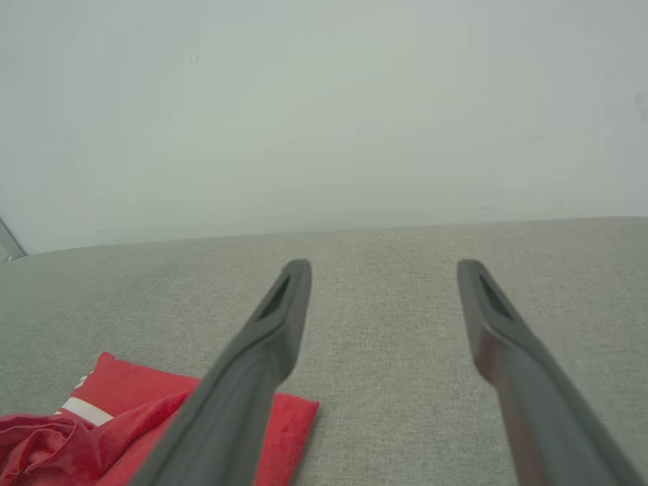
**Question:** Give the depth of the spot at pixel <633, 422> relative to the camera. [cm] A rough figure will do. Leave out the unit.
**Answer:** 21

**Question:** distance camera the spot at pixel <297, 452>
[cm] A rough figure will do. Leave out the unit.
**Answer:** 25

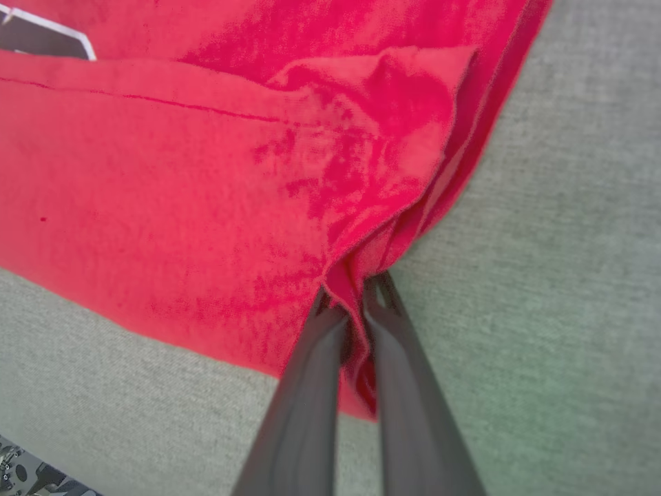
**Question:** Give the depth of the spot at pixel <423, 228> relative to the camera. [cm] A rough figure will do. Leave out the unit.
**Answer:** 9

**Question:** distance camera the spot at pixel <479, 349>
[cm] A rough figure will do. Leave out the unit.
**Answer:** 9

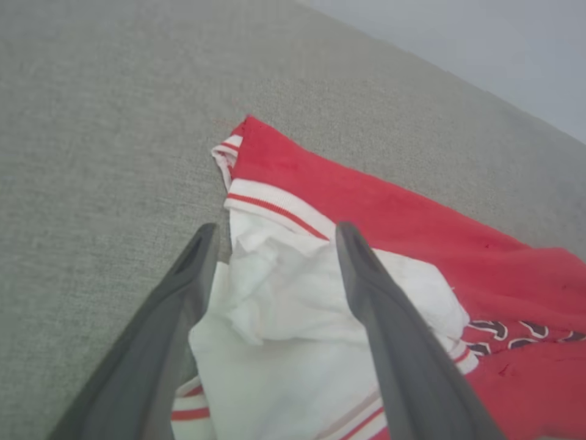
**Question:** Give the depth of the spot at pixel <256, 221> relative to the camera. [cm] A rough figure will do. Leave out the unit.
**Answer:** 17

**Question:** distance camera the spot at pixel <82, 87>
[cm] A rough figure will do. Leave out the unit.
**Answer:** 17

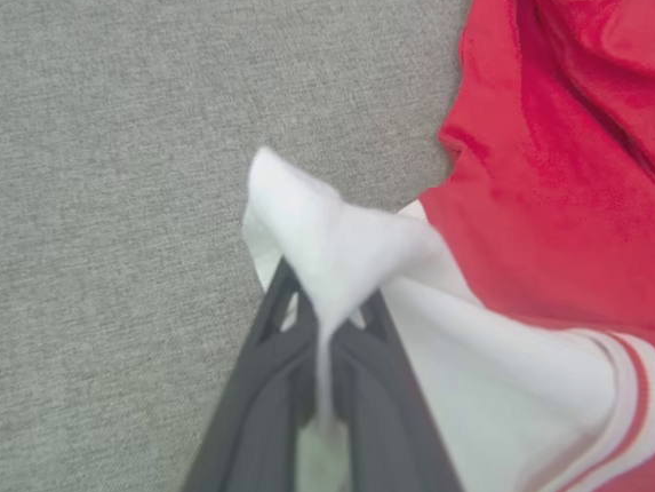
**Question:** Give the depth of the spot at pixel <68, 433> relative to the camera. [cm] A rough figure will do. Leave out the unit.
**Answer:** 16

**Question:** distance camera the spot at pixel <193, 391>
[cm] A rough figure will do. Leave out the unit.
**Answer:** 17

